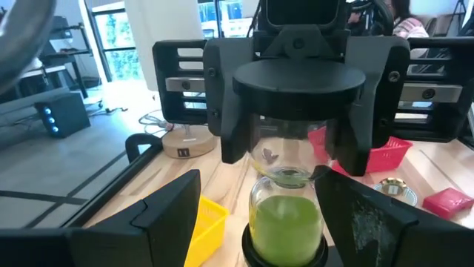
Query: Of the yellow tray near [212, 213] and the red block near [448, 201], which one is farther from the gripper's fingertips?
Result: The red block
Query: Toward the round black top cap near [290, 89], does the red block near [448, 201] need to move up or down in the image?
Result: Up
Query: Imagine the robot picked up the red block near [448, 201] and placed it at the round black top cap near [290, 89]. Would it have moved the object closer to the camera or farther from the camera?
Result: Closer
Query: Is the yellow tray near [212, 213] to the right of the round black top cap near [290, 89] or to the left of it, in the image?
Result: Left
